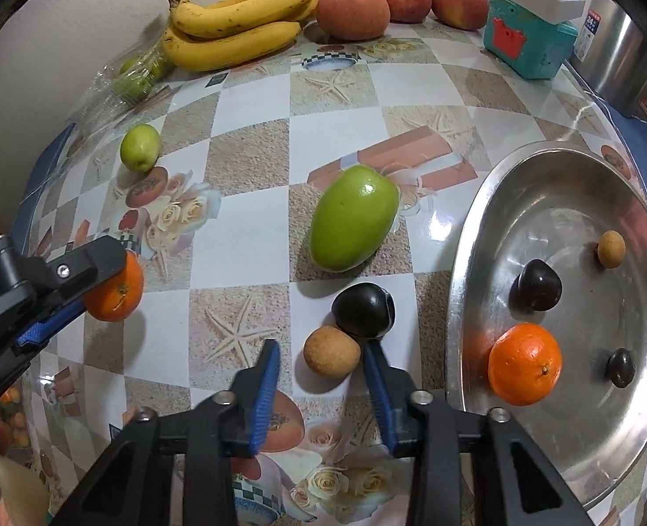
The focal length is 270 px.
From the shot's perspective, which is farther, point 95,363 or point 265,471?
point 95,363

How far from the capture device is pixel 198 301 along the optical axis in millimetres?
154

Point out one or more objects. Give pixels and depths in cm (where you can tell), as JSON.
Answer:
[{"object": "small green fruit", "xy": [140, 147], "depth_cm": 17.0}, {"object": "small brown fruit", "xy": [332, 350], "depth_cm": 11.1}, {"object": "steel plate", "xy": [465, 257], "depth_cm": 10.4}, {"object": "teal box", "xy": [528, 47]}, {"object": "large green fruit", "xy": [353, 223], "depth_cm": 11.7}, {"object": "dark plum", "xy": [363, 309], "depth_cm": 11.3}]

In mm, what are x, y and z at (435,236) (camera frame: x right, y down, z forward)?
(62, -15, 141)

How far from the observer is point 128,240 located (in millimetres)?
179

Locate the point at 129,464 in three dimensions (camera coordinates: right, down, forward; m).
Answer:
(-0.052, 0.053, 0.043)

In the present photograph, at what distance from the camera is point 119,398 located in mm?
143

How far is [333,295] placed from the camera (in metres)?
0.142

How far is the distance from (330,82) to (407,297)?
0.177 m

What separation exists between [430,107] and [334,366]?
0.603ft

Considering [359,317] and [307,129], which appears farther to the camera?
[307,129]

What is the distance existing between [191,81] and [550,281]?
0.365 metres

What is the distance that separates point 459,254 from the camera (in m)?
0.104

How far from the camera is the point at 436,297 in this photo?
0.434 ft

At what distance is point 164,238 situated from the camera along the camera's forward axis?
0.171m

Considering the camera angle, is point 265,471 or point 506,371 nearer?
point 506,371

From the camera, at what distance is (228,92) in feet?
0.668

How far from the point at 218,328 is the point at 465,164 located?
18.3 centimetres
